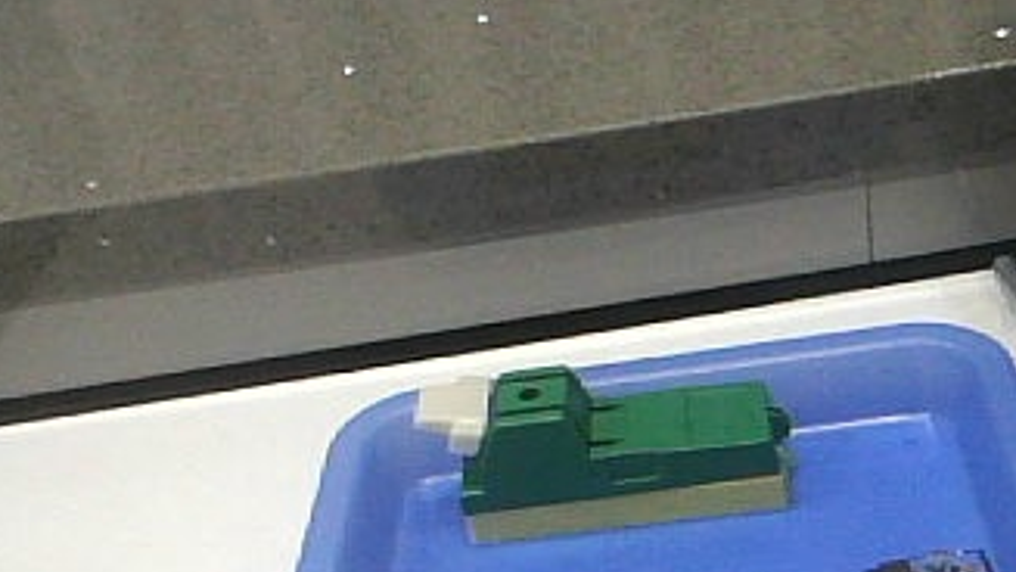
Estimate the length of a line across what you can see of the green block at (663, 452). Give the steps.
True size ≈ 10.8 cm
Edges: (480, 452), (784, 452)
Size in the image = 784 - 480 = 304 px
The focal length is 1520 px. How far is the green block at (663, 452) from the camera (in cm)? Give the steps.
Distance from the camera = focal length * true size / size in the image = 1520 * 10.8 / 304 = 54.0 cm
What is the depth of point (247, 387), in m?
0.680
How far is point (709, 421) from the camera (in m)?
0.550
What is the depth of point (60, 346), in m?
0.671
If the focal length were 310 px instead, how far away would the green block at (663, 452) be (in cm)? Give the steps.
Distance from the camera = focal length * true size / size in the image = 310 * 10.8 / 304 = 11.0 cm
